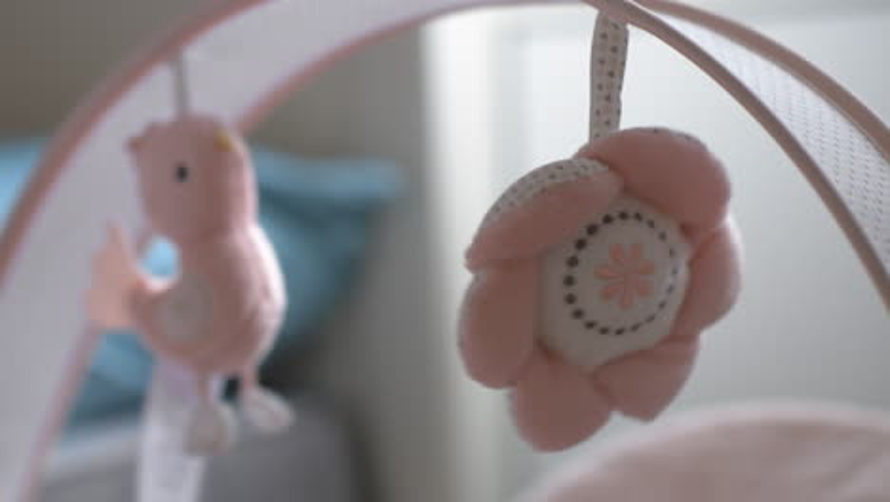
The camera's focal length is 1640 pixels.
In terms of distance to the camera, which is greater: the pink felt petal @ column 542, row 221 or point column 162, row 307? Reply in plain English.
Given the pink felt petal @ column 542, row 221 and point column 162, row 307, the farther one from the lens is point column 162, row 307.
Please report the distance between the lens and the pink bird plush toy @ column 210, row 274. No need to be exact. Reply in plain English.
The camera depth at the pink bird plush toy @ column 210, row 274 is 608 mm.
Does the camera see point column 187, row 206 at a greater distance than the pink fabric flower toy @ column 601, row 272?
Yep.
Find the real distance, not the image one, between the pink fabric flower toy @ column 601, row 272 and the pink felt petal @ column 542, row 221. No need to be exact. Reply in plain English.
The pink fabric flower toy @ column 601, row 272 and the pink felt petal @ column 542, row 221 are 28 mm apart.
In this picture, how far from the camera is point column 96, row 227? No need to be exact. Reply in plain English.
The picture puts point column 96, row 227 at a depth of 716 mm.
I'd like the distance from the camera to point column 683, row 354. No need to be exact. Reply in plain English.
The camera sees point column 683, row 354 at a depth of 542 mm.
Between the pink bird plush toy @ column 210, row 274 and point column 96, row 227, what's the distance? No need to be exact. Reply in plain English.
The segment joining the pink bird plush toy @ column 210, row 274 and point column 96, row 227 has a length of 128 mm.
